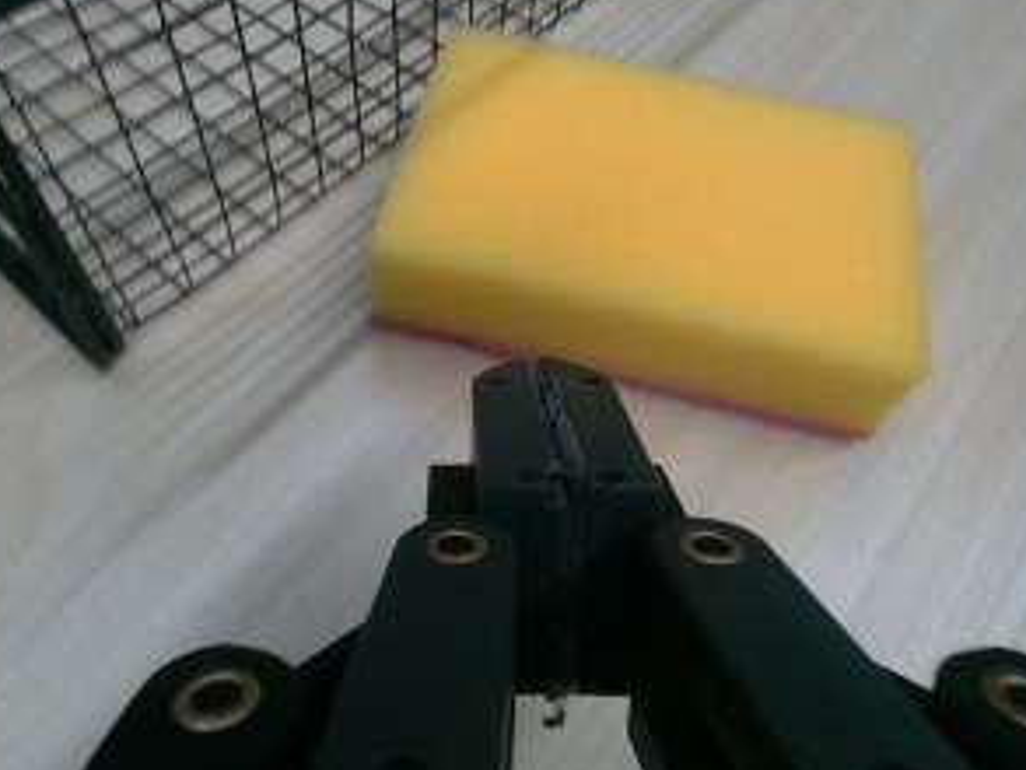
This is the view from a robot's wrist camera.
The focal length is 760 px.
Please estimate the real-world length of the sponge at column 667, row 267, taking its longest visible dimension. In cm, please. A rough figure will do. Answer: 11cm
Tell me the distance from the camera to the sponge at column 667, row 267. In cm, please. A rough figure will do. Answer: 15cm
